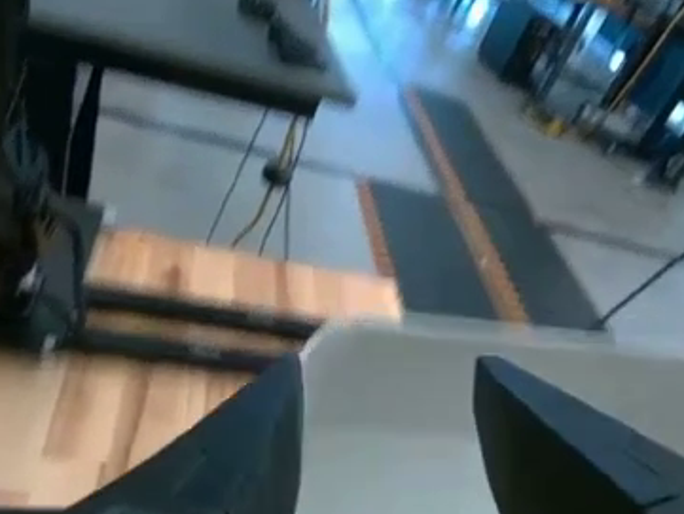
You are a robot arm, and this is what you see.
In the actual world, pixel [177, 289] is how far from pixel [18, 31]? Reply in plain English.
About 309 millimetres.
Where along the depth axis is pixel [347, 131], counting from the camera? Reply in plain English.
Looks like 3371 millimetres.
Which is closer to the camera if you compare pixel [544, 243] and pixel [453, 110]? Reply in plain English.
That would be pixel [544, 243].
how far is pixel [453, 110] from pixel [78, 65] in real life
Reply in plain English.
3766 millimetres or so.
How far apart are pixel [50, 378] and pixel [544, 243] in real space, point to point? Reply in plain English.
Around 2888 millimetres, point to point.
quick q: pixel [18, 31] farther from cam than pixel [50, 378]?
No.
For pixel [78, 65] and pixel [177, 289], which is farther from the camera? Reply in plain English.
It would be pixel [78, 65].
